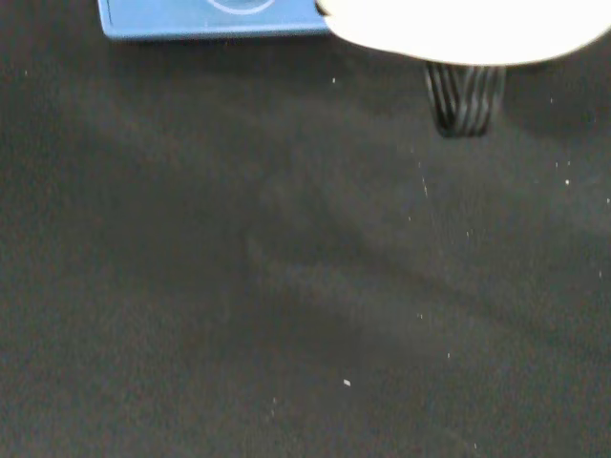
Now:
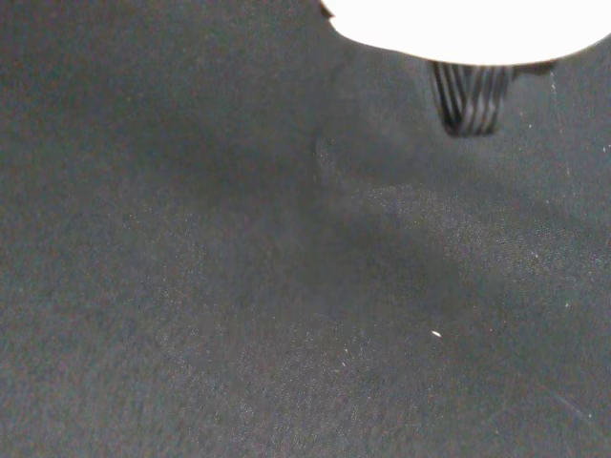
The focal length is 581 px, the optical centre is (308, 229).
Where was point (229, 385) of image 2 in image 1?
[177, 435]
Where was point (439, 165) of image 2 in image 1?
[342, 248]
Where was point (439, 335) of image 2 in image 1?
[349, 383]
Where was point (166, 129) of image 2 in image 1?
[126, 227]
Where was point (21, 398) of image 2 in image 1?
[1, 453]
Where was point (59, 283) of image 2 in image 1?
[35, 355]
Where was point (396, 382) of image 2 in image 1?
[316, 425]
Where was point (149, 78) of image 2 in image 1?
[113, 188]
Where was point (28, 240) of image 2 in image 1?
[10, 320]
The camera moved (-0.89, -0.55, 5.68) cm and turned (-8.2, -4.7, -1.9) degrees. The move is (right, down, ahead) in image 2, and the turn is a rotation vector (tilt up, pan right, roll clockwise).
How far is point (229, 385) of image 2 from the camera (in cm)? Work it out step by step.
In image 1: (177, 435)
Lens distortion: small
With the camera's turn undone = (177, 435) rotated by (8.2, 4.7, 1.9) degrees = (225, 340)
Disparity in y = 340 - 385 = -45 px
Pixels from centre = 340 - 229 = 111 px
Depth = (focal length * move down - pixels from centre * move ahead) / disparity = (581 * (-0.55) - 111 * 5.68) / (-45) = (-319.55 - 630.48) / (-45) = -950.03 / (-45) = 21.1 cm
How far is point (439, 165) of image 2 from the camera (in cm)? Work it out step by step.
In image 1: (342, 248)
Lens distortion: small
With the camera's turn undone = (342, 248) rotated by (8.2, 4.7, 1.9) degrees = (391, 166)
Disparity in x = 391 - 439 = -48 px
Pixels from centre = 391 - 308 = 83 px
Depth = (focal length * move right - pixels from centre * move ahead) / disparity = (581 * (-0.89) - 83 * 5.68) / (-48) = (-517.09 - 471.44) / (-48) = -988.53 / (-48) = 20.6 cm
